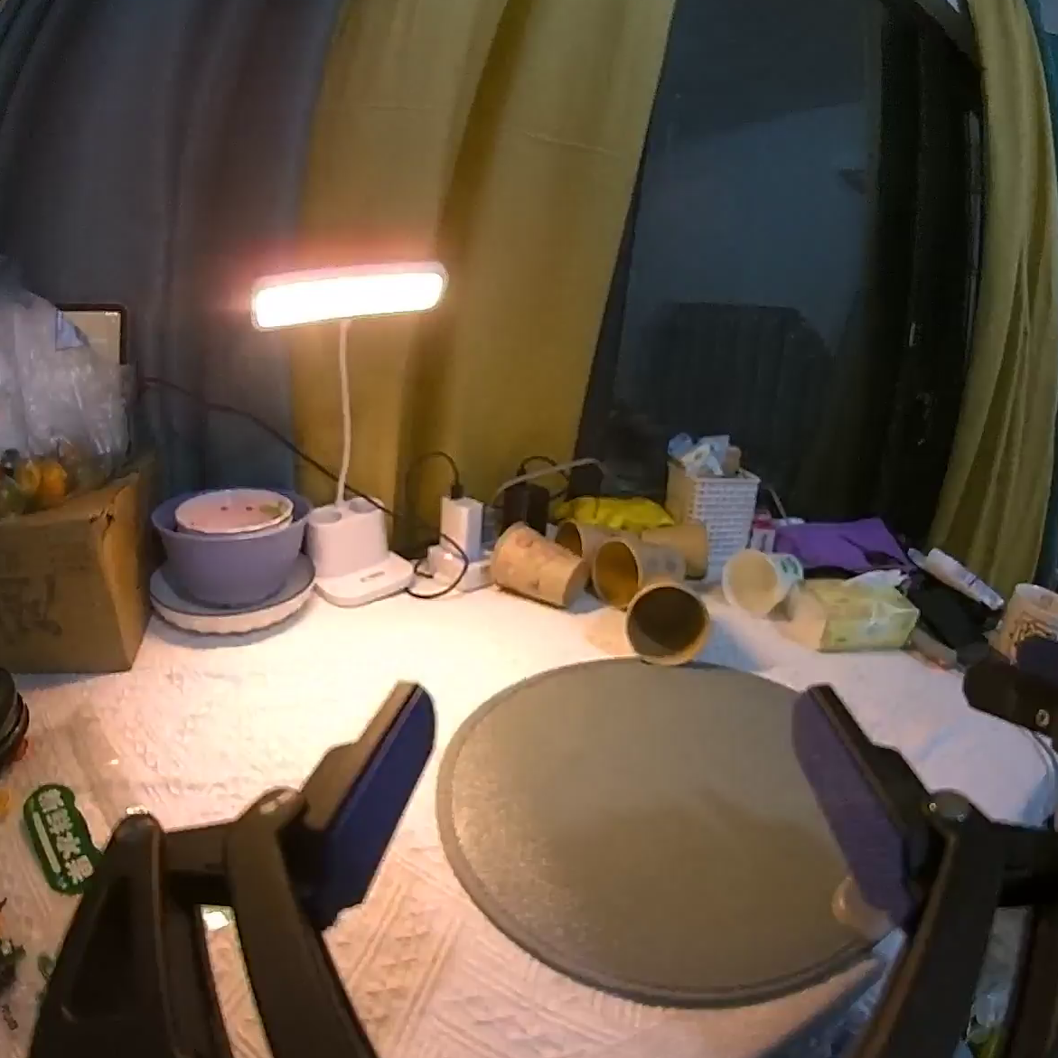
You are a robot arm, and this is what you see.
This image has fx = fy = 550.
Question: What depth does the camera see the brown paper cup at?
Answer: Roughly 19.0 inches.

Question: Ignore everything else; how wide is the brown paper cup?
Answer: That'd be about 2.9 inches.

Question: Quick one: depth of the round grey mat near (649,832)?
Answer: Looks like 11.4 inches.

